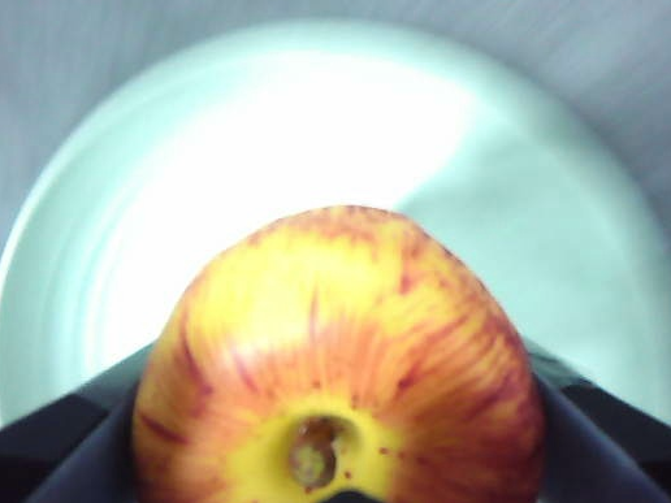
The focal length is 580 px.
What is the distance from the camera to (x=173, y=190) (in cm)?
19.4

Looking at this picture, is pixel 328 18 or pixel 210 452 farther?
pixel 328 18

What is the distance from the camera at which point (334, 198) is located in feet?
0.617

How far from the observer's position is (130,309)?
0.648ft

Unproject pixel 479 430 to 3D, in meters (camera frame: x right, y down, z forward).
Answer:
(0.020, 0.025, 0.083)

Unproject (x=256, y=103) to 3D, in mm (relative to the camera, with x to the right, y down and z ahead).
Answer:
(-25, -47, 183)

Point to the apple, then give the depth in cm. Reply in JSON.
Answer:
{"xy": [336, 377], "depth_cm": 8.0}

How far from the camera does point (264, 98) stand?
18.2cm

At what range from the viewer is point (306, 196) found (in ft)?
0.624

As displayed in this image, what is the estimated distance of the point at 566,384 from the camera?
104 millimetres

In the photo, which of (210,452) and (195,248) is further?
(195,248)

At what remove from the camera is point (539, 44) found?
0.185 meters

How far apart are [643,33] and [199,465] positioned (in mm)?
180

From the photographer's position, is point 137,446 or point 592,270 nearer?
point 137,446

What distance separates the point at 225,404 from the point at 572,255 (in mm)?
132

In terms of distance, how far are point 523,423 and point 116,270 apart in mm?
149

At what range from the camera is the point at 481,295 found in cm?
9.0

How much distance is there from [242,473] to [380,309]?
0.097ft
